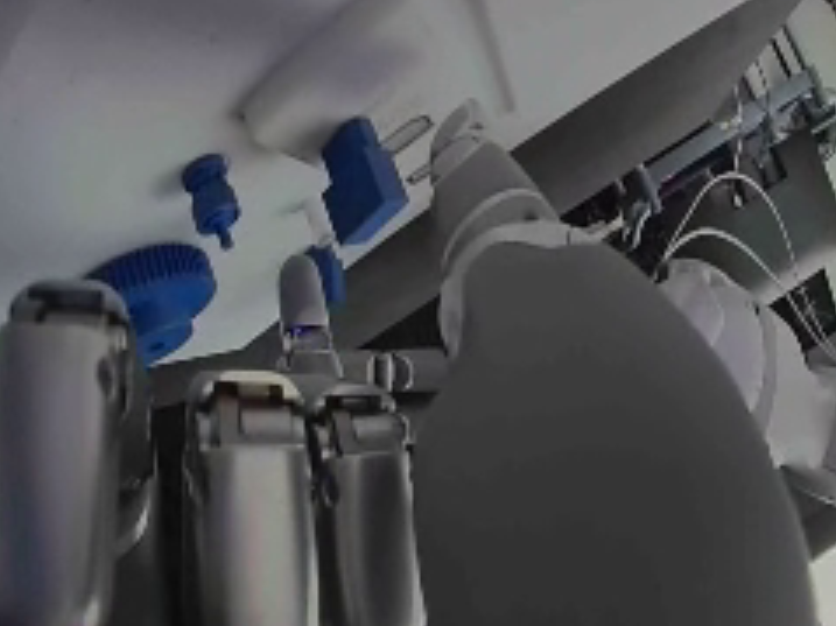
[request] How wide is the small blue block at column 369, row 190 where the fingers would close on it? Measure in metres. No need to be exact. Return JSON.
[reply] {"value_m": 0.02}
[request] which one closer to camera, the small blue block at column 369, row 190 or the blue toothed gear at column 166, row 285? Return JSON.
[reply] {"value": "small blue block"}
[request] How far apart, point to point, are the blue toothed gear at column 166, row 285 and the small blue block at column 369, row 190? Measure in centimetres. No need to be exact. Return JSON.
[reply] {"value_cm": 8}
